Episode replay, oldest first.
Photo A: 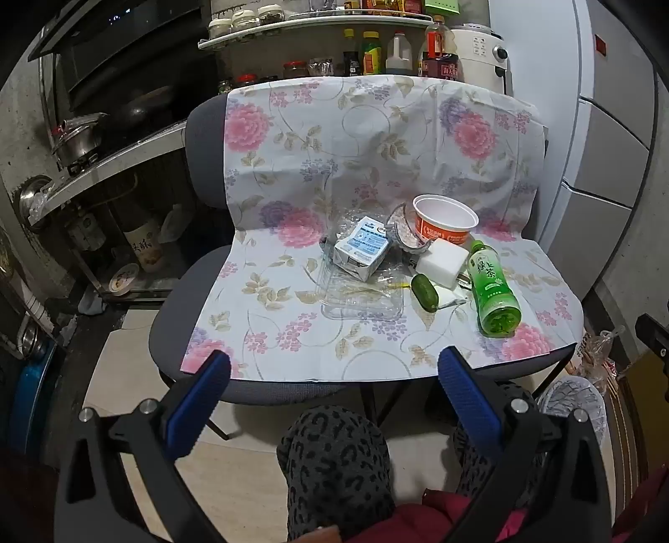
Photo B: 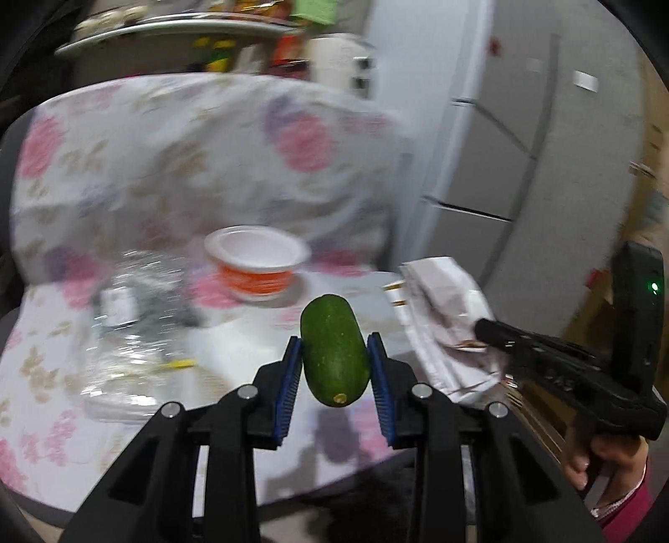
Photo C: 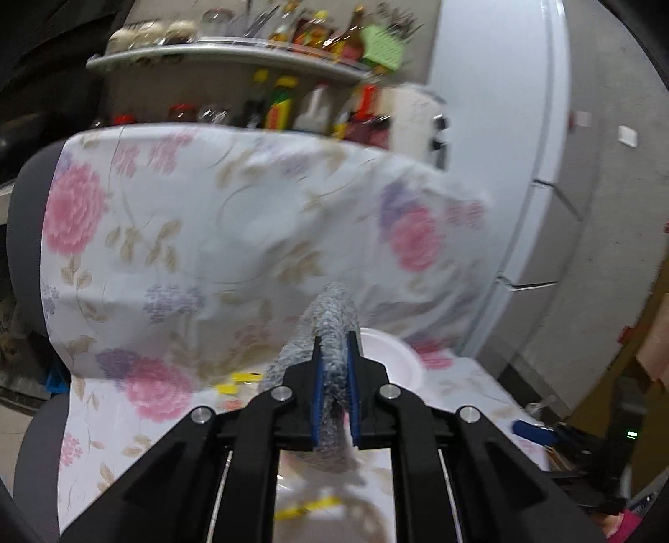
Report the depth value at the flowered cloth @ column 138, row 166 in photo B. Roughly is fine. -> 10 inches
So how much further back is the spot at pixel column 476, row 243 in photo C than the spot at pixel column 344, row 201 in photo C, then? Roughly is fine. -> 5 inches
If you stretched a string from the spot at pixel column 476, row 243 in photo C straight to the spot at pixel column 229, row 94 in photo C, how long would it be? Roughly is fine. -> 28 inches
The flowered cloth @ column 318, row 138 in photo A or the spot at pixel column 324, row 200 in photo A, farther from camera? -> the spot at pixel column 324, row 200 in photo A
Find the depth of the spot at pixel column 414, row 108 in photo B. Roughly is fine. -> 21 inches
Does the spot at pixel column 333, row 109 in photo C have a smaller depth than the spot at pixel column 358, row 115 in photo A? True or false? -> false
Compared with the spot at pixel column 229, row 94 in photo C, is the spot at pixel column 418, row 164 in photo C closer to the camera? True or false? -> true
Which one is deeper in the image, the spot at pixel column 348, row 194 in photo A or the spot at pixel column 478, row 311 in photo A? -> the spot at pixel column 348, row 194 in photo A
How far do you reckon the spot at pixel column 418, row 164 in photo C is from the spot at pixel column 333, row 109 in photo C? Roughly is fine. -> 15 inches
